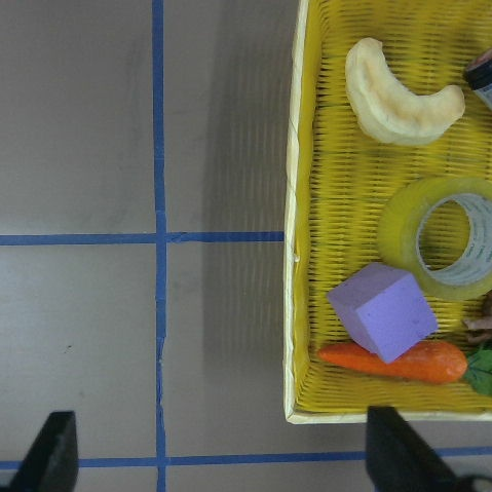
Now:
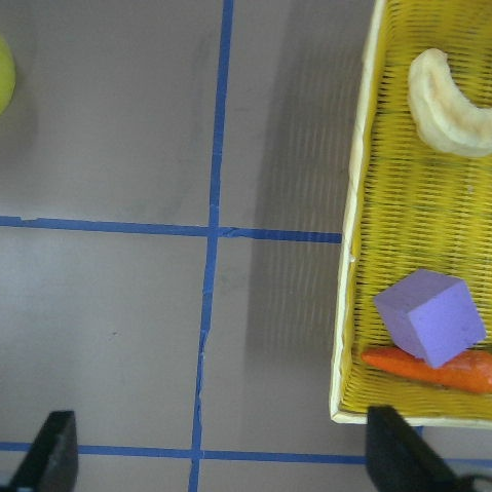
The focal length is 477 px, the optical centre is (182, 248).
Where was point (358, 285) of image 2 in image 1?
[311, 282]
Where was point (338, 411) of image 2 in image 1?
[293, 412]
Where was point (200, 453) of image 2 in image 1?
[166, 460]
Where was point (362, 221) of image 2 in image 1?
[309, 217]
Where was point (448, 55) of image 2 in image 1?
[384, 44]
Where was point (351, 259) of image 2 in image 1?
[296, 258]
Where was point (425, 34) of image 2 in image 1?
[360, 23]
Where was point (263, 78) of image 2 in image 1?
[199, 79]
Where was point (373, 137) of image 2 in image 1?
[315, 131]
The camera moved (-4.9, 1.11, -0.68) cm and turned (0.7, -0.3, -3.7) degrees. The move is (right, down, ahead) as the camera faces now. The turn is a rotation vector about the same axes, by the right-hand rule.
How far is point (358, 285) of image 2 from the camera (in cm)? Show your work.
Same point in image 1: (311, 282)
Lens distortion: small
With the camera's turn undone = (311, 282) rotated by (-0.7, 0.3, 3.7) degrees = (311, 296)
Parallax in x = 311 - 358 = -47 px
Pixels from centre = 311 - 182 = 129 px
Depth = (focal length * move right - pixels from centre * move ahead) / parallax = (477 * (-4.9) - 129 * (-0.68)) / (-47) = (-2337.3 - (-87.72)) / (-47) = -2249.58 / (-47) = 47.9 cm
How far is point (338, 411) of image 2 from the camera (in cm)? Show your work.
Same point in image 1: (293, 412)
Lens distortion: small
With the camera's turn undone = (293, 412) rotated by (-0.7, 0.3, 3.7) degrees = (285, 426)
Parallax in x = 285 - 338 = -53 px
Pixels from centre = 285 - 182 = 103 px
Depth = (focal length * move right - pixels from centre * move ahead) / parallax = (477 * (-4.9) - 103 * (-0.68)) / (-53) = (-2337.3 - (-70.04)) / (-53) = -2267.26 / (-53) = 42.8 cm
